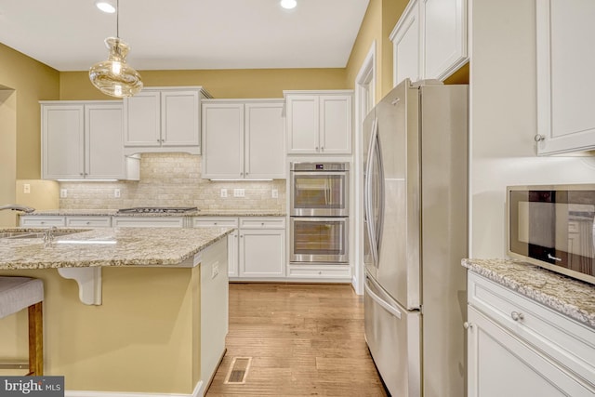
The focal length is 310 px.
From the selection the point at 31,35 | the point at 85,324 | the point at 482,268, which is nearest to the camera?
the point at 482,268

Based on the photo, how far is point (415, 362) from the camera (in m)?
1.52

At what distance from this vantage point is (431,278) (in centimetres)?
152

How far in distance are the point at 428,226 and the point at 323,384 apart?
1221 mm

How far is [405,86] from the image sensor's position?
152 cm

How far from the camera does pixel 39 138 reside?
4.27 metres

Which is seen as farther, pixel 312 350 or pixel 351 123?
pixel 351 123

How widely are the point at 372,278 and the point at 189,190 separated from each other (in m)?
3.29

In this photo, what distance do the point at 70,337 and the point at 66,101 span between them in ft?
12.4

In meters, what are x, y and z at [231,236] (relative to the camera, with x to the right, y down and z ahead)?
(-0.85, 0.49, 4.00)

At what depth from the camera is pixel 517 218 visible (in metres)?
1.23

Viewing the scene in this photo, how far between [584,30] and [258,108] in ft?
11.5

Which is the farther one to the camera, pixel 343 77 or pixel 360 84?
pixel 343 77

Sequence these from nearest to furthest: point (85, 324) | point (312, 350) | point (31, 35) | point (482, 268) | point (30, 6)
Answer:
1. point (482, 268)
2. point (85, 324)
3. point (312, 350)
4. point (30, 6)
5. point (31, 35)

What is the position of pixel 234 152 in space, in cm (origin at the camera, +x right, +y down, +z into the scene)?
(-84, -61, 418)

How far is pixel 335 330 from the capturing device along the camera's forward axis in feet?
8.84

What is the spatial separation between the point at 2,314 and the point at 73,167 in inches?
138

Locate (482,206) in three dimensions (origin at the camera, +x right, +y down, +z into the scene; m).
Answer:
(0.85, 0.04, 1.42)

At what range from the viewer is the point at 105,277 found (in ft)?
5.46

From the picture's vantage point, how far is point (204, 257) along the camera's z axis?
183cm

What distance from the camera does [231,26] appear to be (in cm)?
339

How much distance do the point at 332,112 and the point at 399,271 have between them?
276cm

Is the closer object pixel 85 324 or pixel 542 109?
pixel 542 109
